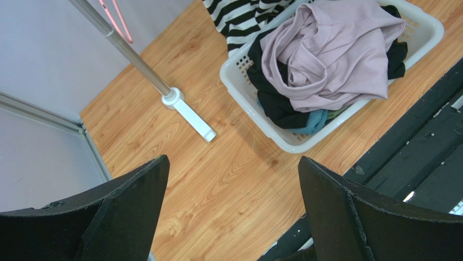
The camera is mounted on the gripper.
the lilac garment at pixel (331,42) forward distance from tips along the approach axis (centimetres): 29.6
